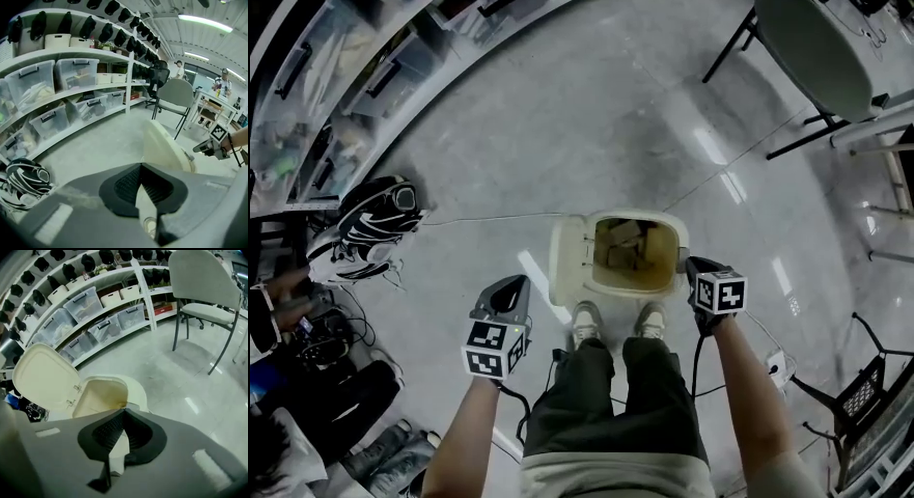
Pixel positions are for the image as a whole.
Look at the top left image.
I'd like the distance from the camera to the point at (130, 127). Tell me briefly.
The distance from the camera to the point at (130, 127) is 45.2 in.

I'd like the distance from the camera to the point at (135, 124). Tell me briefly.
The distance from the camera to the point at (135, 124) is 47.3 in.

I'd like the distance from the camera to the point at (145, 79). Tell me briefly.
The distance from the camera to the point at (145, 79) is 68.5 in.

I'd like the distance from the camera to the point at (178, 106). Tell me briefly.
The distance from the camera to the point at (178, 106) is 30.7 in.

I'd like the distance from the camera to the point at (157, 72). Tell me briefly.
The distance from the camera to the point at (157, 72) is 48.6 in.

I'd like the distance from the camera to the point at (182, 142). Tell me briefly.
The distance from the camera to the point at (182, 142) is 33.8 in.

